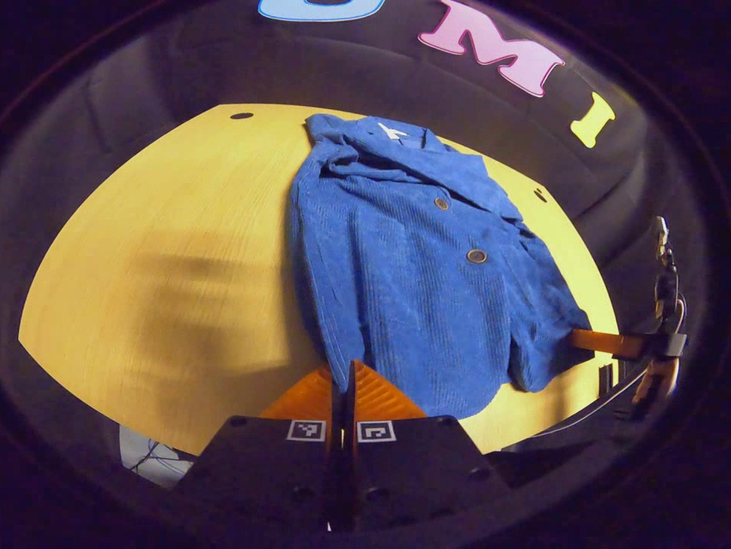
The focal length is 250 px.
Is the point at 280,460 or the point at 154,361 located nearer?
the point at 280,460

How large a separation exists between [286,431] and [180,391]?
0.113 m

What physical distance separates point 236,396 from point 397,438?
11.7 cm

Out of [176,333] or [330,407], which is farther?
[176,333]

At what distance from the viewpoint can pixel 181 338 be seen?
0.133 m

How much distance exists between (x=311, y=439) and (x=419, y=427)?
38mm

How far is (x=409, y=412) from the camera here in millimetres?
83

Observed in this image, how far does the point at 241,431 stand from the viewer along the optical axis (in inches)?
2.30

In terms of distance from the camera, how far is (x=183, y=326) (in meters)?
0.137

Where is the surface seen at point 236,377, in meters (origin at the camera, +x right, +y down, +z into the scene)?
(-0.084, 0.078, 0.131)

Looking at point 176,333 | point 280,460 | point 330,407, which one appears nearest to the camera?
point 280,460

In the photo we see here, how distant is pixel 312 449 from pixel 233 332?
12.1 centimetres

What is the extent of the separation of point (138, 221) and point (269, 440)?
10.65 inches

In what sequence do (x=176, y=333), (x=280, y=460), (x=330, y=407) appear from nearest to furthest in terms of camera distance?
(x=280, y=460)
(x=330, y=407)
(x=176, y=333)

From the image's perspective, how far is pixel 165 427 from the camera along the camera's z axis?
91 millimetres

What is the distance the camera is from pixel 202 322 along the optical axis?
0.473ft

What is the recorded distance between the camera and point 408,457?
0.173ft

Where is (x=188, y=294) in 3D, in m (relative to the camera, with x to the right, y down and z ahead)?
(-0.136, 0.017, 0.152)

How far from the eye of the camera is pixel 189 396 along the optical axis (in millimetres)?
112

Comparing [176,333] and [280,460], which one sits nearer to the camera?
[280,460]

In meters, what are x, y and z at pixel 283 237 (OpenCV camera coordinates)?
(-0.071, -0.037, 0.203)

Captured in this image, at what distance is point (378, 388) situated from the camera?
4.07 inches
